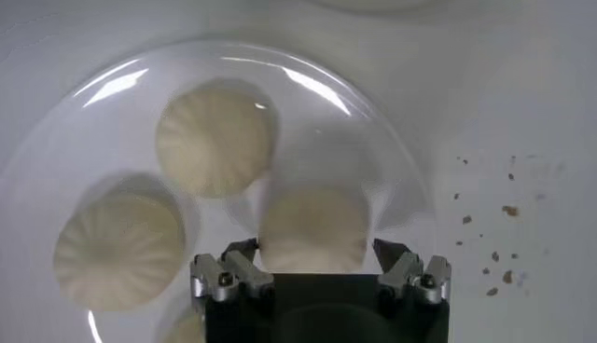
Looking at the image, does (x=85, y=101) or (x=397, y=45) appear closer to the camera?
(x=85, y=101)

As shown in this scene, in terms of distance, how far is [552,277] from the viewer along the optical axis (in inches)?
10.20

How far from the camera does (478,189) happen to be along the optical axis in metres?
0.258

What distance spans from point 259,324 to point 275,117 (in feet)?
0.504

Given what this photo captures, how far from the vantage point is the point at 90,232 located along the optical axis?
0.222m

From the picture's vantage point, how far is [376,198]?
240mm

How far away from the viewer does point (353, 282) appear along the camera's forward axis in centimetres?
15.2

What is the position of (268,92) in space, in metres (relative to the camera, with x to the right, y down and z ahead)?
(-0.026, -0.061, 0.231)

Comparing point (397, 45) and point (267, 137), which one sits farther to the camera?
point (397, 45)

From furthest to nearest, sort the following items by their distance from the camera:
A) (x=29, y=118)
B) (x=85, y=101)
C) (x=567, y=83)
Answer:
(x=567, y=83) > (x=29, y=118) > (x=85, y=101)

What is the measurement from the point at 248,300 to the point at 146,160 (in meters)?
0.148

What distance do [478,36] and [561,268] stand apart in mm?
213

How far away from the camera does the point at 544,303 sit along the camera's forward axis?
25.8cm

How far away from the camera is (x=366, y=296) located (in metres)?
0.142

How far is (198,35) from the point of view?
248 millimetres

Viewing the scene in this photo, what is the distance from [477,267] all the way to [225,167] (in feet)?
0.732

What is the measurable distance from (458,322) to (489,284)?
0.134 feet

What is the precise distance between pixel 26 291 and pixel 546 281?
407 mm

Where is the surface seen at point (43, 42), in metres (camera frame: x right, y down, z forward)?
(-0.205, -0.103, 0.240)

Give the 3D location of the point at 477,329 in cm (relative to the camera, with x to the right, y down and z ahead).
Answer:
(14.7, 13.1, 25.3)

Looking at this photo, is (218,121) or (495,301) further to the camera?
(495,301)

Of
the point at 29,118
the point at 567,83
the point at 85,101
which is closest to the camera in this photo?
the point at 85,101

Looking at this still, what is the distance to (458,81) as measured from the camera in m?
0.261
